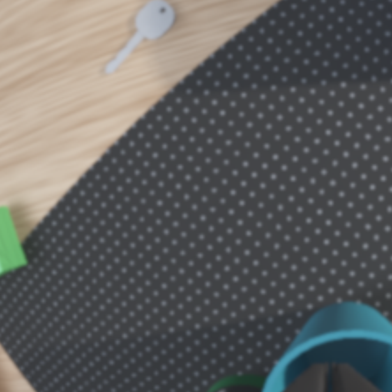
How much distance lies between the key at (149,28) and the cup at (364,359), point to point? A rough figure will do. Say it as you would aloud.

Two hundred forty-six millimetres.

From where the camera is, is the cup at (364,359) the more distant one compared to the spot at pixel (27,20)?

No.

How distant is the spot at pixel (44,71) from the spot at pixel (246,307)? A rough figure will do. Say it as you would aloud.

Two hundred fourteen millimetres.

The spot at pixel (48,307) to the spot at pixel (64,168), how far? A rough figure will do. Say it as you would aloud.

One hundred one millimetres.

